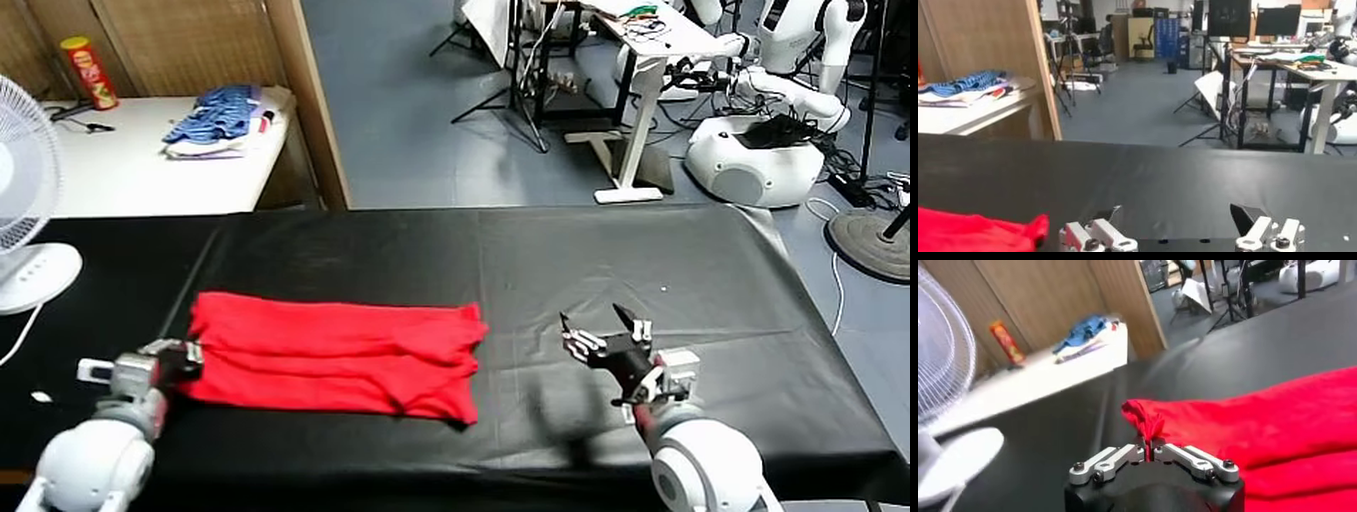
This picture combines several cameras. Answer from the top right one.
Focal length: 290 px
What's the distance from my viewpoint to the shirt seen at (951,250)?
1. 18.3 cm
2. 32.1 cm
2.
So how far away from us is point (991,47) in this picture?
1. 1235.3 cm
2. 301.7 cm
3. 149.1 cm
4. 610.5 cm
3.
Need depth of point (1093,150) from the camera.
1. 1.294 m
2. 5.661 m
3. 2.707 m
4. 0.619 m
4.
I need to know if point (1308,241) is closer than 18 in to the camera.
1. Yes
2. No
1.
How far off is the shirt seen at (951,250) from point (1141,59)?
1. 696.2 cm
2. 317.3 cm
1.
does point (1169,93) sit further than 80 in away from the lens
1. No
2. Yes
2.
